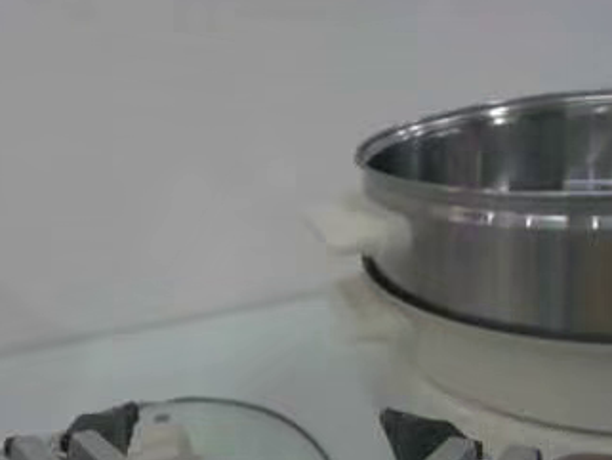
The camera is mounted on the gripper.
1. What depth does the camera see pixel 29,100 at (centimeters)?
Approximately 61.4 cm
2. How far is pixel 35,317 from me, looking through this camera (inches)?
Approximately 26.8 in
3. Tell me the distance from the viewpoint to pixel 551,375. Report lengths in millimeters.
Approximately 328 mm
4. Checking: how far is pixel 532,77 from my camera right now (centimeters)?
Approximately 70.8 cm
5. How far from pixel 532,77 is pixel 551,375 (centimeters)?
Approximately 46.2 cm
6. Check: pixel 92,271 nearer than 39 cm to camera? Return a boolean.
False
